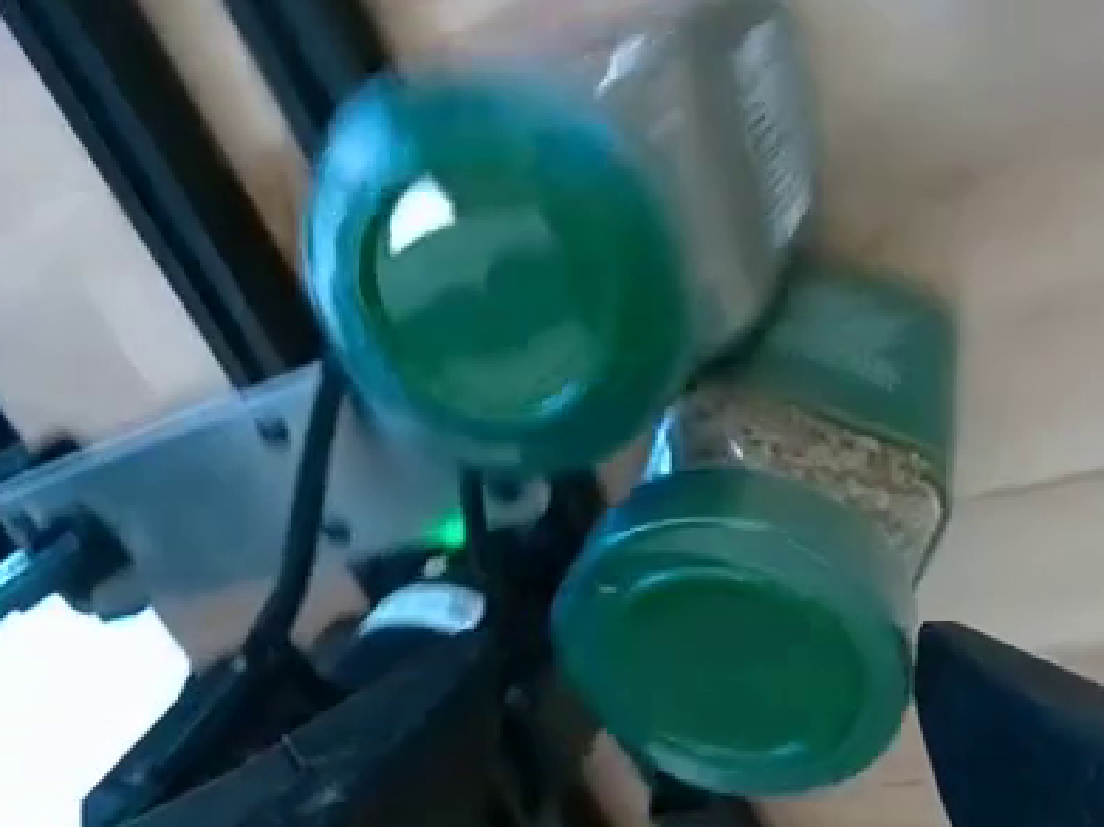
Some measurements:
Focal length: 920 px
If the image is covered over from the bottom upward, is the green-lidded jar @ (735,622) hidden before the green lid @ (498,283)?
yes
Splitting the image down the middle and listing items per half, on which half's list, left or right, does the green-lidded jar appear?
right
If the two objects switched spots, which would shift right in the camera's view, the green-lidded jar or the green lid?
the green lid
